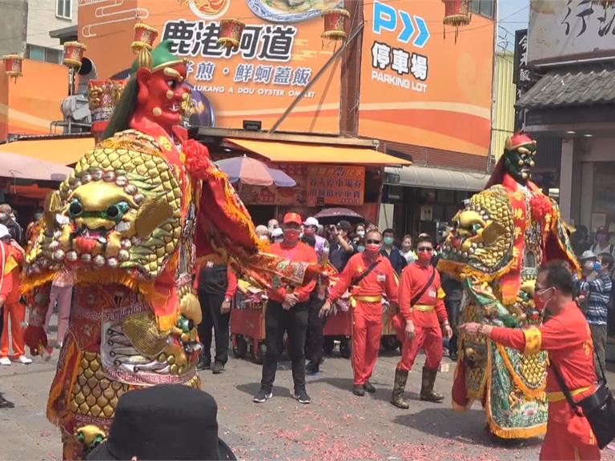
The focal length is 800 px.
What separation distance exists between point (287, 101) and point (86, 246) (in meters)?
13.8

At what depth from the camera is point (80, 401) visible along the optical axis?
3814mm

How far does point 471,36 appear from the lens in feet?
65.2

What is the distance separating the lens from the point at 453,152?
64.4ft

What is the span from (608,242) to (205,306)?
17.9 ft

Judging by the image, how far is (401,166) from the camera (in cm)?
1547

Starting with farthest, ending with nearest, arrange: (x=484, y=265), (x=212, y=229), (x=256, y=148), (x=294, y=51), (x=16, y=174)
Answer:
(x=294, y=51) > (x=256, y=148) > (x=16, y=174) > (x=484, y=265) > (x=212, y=229)

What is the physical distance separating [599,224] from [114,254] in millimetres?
8988

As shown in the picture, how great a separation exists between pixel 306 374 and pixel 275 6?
1027 cm

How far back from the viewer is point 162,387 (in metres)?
2.49

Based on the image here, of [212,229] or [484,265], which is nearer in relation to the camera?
[212,229]

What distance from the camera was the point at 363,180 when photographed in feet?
51.1

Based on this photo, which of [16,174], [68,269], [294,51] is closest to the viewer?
[68,269]

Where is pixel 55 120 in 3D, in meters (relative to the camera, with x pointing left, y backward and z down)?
(6.47, -21.01, -2.83)

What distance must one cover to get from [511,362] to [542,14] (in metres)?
6.25

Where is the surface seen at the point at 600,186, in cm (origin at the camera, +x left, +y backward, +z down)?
(-404, -1092, -60)

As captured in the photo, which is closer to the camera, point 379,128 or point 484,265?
point 484,265

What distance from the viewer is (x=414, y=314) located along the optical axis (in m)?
8.06

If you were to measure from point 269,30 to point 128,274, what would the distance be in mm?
14328

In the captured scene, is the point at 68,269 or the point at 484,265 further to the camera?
the point at 484,265

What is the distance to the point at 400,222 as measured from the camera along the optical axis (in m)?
18.7

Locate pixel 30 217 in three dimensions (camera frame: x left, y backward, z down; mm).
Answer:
(6709, -19820, -320)

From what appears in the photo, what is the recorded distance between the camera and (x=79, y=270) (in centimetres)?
367
